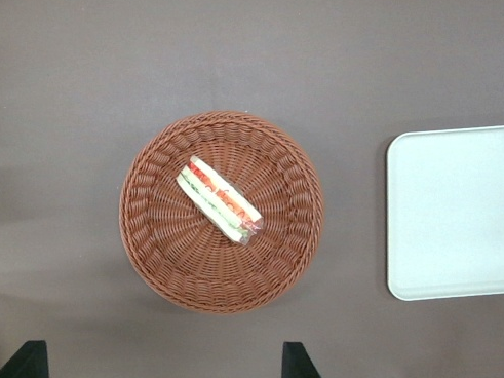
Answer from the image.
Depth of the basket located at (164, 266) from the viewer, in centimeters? I'd say 61.3 cm.
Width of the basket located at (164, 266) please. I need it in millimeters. I'd put it at 290 mm.
